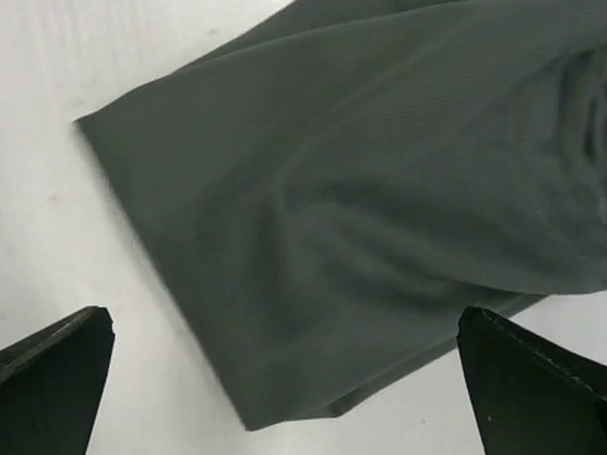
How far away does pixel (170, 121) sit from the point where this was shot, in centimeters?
20.7
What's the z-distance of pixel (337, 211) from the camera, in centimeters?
20.6
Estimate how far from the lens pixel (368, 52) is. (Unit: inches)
8.3
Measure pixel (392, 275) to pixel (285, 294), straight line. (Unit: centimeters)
4.2
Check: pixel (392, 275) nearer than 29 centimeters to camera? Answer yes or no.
Yes
